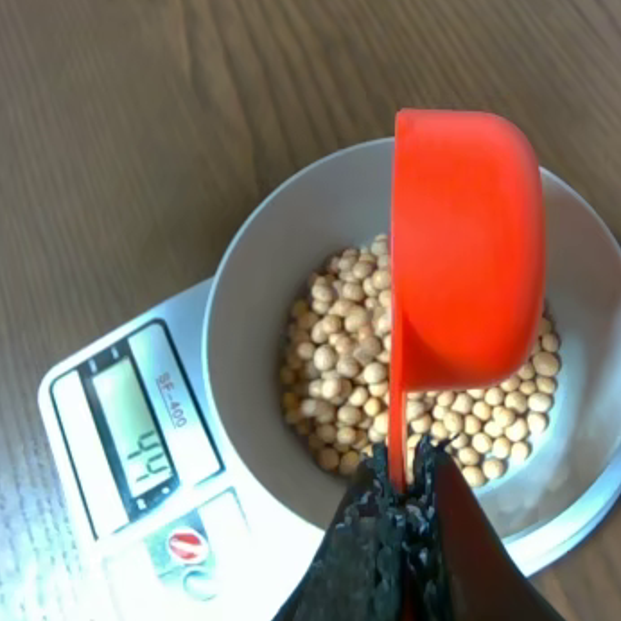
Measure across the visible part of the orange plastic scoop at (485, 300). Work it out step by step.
Real size ≈ 2.6 cm
Edge pixels: (392, 299), (541, 301)
Apparent size = √((541 - 392)² + (301 - 299)²) = 149 px
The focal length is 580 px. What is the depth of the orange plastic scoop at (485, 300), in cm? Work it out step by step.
Depth = focal length × real size / apparent size = 580 × 2.6 / 149 = 10.1 cm
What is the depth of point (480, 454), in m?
0.18
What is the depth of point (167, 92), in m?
0.30
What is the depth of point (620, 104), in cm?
27.7
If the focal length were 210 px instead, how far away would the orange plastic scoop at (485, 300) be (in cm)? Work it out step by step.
Depth = focal length × real size / apparent size = 210 × 2.6 / 149 = 3.7 cm
